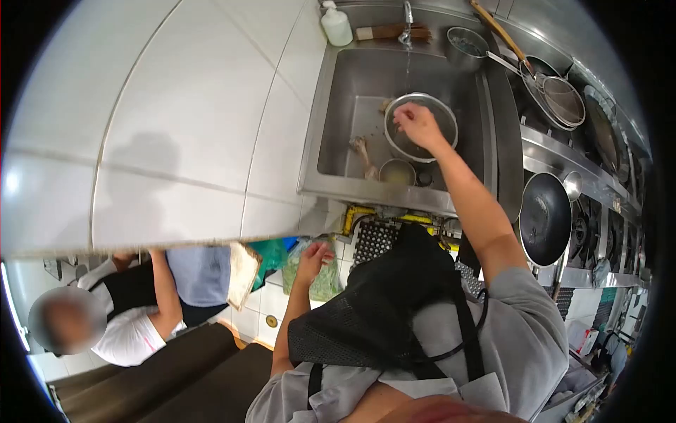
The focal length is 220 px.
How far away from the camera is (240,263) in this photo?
0.576m

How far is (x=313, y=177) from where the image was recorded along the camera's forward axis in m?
0.648

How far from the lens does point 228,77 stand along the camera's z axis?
305 millimetres

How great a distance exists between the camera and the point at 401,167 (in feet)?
2.879

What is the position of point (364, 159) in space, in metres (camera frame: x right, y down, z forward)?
(0.151, -0.261, 0.902)

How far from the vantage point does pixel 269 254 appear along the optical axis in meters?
0.693

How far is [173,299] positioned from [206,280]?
15.6cm

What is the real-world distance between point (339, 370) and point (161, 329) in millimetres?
625

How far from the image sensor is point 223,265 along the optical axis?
58.2cm

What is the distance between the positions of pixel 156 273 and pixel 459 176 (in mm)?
838

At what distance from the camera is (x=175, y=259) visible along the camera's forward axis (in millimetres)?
517

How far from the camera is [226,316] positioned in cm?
158.1

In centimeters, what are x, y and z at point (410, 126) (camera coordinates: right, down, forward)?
(16.3, -18.9, 38.8)

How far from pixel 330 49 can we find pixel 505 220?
2.570 ft

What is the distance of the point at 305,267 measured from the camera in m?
0.546

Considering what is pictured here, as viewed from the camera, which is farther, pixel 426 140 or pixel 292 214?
pixel 292 214

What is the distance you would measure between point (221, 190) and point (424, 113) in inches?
16.34

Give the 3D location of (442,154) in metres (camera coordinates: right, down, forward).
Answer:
(0.218, -0.126, 0.362)

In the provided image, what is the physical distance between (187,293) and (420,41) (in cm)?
123.8
